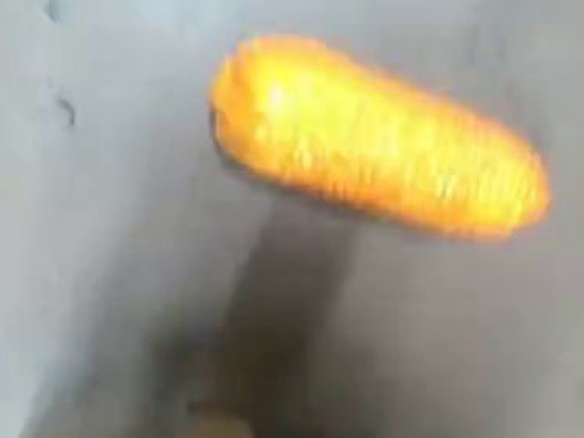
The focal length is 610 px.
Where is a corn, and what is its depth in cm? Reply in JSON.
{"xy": [318, 123], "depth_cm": 20.3}
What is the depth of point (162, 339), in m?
0.266
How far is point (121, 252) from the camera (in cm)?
25.1
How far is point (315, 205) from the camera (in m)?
0.251
